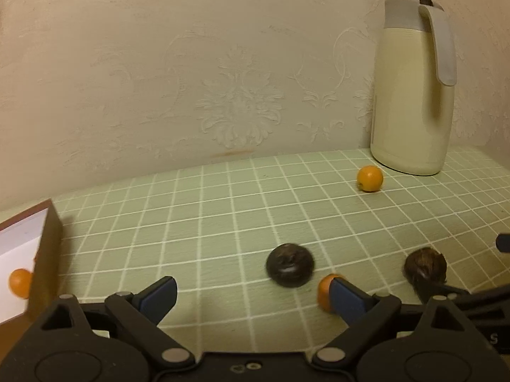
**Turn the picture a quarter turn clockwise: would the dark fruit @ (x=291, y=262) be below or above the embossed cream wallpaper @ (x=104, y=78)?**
below

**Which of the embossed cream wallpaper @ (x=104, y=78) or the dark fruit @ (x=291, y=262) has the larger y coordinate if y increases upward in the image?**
the embossed cream wallpaper

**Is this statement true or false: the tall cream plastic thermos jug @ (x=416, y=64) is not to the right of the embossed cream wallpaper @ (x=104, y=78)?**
false

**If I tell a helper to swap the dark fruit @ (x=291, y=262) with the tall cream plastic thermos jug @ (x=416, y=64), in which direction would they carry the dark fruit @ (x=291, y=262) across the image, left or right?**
right

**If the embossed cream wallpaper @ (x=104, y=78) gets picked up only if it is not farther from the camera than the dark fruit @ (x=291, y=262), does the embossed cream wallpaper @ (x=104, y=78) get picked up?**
no

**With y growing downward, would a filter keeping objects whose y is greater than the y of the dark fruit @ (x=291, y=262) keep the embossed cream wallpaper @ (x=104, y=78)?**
no

